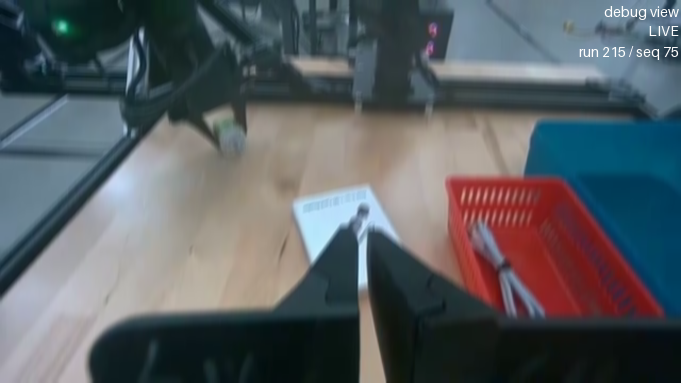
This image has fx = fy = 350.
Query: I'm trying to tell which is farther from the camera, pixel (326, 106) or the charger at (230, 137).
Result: The farther one is pixel (326, 106).
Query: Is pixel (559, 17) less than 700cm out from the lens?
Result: yep
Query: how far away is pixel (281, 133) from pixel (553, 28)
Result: Around 407.8cm.
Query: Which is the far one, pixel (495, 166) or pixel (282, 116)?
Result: Pixel (282, 116) is further.
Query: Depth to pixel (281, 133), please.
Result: I'd estimate 48.9cm.
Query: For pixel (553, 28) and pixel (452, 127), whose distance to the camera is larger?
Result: Pixel (553, 28) lies farther out.
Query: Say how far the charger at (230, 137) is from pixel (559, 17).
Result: It's about 452.2cm.
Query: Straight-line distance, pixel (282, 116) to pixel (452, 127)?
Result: My estimate is 25.5cm.
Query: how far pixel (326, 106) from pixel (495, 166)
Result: Close to 26.7cm.
